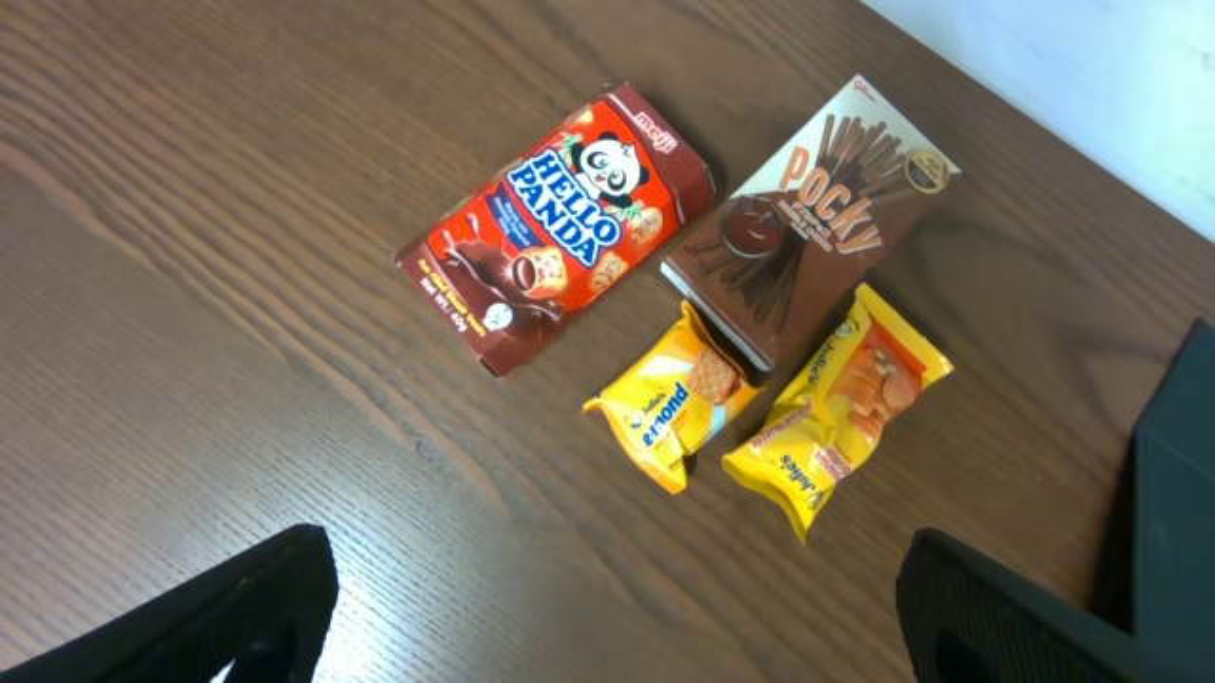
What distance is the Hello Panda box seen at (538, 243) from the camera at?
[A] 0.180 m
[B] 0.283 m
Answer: [B] 0.283 m
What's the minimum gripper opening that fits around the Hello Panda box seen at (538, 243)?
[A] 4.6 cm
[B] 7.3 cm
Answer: [B] 7.3 cm
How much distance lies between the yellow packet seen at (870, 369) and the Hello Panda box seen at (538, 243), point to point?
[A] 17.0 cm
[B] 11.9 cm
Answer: [A] 17.0 cm
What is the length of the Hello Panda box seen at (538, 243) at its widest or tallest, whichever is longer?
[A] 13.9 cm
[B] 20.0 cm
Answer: [A] 13.9 cm
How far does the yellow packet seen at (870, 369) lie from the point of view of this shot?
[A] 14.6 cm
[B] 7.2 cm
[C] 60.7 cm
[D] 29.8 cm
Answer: [D] 29.8 cm
